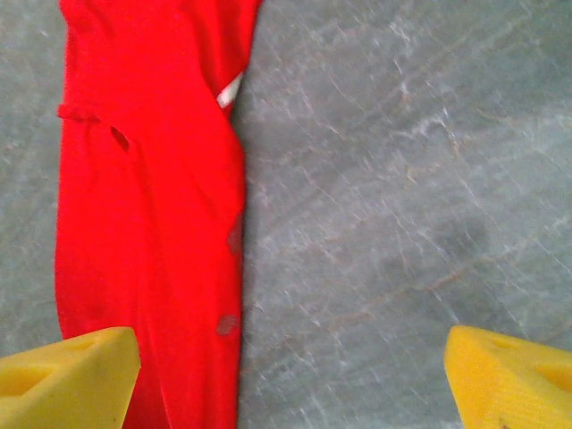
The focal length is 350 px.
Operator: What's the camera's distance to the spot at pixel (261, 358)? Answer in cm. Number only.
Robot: 26
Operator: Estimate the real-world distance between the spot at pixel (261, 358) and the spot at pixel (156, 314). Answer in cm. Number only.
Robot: 10
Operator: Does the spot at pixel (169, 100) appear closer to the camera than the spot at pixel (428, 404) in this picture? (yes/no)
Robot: no
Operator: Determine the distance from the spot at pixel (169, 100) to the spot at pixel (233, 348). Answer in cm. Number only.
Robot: 21
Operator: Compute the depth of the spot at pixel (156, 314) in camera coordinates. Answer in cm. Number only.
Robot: 29
